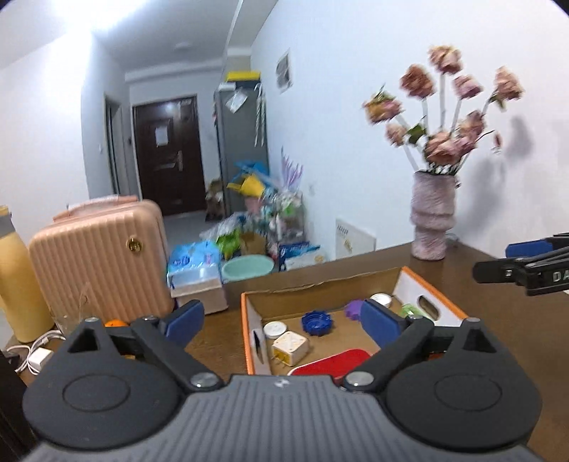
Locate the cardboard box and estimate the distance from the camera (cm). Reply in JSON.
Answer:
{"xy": [322, 284], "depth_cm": 48.2}

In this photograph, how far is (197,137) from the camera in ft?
13.842

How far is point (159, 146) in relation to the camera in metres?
4.038

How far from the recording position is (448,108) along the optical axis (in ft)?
2.247

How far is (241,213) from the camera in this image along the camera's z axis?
9.735ft

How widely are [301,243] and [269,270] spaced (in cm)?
36.9

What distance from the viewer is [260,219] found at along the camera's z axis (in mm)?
2533

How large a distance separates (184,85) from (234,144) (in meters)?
2.190

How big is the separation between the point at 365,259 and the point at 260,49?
299.6 centimetres

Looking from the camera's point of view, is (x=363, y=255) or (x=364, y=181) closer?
(x=363, y=255)

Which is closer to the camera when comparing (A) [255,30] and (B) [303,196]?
(B) [303,196]

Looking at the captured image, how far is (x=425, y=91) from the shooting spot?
0.419 metres

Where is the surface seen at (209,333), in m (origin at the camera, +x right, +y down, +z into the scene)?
(-0.139, 0.180, 0.456)

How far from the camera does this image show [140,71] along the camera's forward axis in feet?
10.821

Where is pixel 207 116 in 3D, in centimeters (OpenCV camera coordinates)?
(-133.7, -208.7, 414.7)

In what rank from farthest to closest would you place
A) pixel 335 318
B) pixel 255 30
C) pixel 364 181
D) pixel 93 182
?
1. pixel 255 30
2. pixel 93 182
3. pixel 364 181
4. pixel 335 318

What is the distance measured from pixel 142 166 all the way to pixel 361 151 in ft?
13.246

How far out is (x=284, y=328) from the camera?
447 mm
